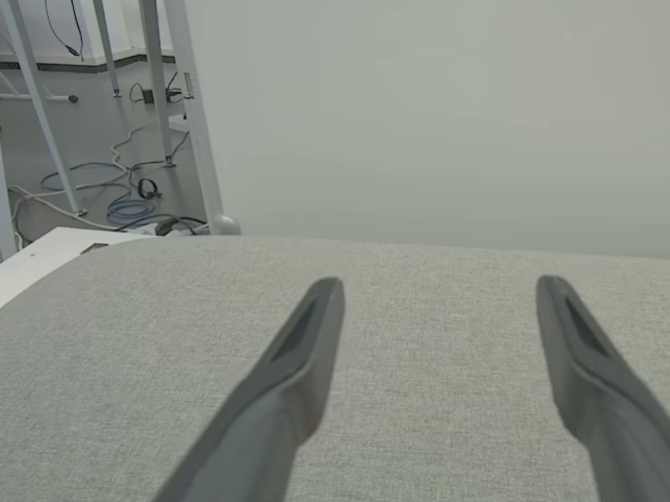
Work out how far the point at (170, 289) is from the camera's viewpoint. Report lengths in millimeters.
Close to 421 millimeters.
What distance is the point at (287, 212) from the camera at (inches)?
The camera is 30.1 inches from the point at (287, 212).
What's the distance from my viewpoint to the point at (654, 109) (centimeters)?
I'd estimate 53.0 centimeters.
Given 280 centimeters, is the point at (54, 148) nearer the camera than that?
yes
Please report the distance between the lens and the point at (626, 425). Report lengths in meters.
Its depth is about 0.064 meters.
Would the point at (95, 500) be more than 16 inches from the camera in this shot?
no
